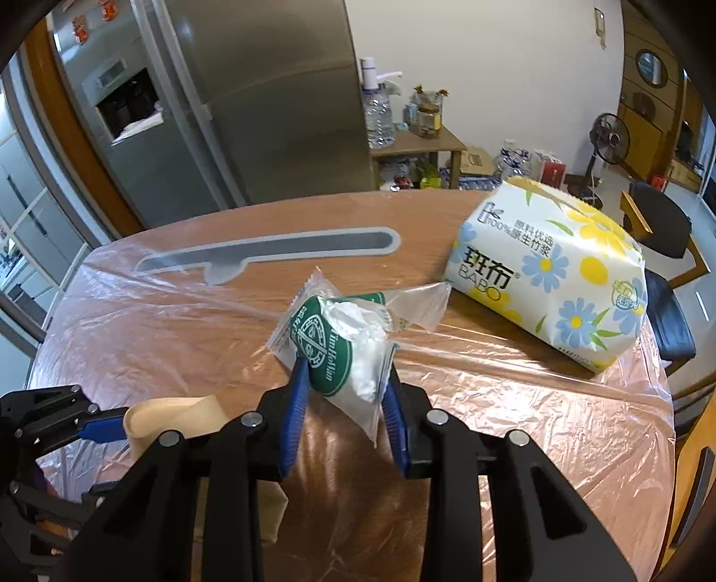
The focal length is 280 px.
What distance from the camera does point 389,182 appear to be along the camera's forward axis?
138.4cm

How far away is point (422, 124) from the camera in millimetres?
1088

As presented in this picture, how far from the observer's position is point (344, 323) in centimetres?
10.4

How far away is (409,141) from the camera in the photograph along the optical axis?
112.3 centimetres

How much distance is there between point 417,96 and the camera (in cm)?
108.8

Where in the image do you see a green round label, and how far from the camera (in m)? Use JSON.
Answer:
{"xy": [339, 344], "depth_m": 0.101}

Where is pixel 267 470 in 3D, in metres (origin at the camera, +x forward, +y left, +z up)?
(0.062, 0.021, -0.045)

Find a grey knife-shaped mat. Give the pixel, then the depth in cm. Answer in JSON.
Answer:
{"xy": [268, 252], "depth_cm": 20.8}

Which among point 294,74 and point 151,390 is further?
point 294,74

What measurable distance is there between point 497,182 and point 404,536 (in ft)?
5.80

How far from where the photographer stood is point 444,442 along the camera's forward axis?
0.211 ft

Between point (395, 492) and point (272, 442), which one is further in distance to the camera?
point (395, 492)

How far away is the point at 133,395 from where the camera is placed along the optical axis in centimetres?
15.2

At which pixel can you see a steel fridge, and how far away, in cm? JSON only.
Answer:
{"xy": [251, 98], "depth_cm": 56.5}

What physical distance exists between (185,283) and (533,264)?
0.25 metres

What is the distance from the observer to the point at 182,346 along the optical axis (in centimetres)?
17.0

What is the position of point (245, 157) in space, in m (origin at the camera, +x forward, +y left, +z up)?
(0.717, 0.302, 0.437)

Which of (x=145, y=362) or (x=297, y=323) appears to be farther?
(x=145, y=362)

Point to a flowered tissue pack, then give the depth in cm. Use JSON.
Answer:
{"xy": [555, 273], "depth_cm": 10.8}

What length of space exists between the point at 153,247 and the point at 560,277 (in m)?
0.36

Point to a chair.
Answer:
(662,250)

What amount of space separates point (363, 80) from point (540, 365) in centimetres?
122.7
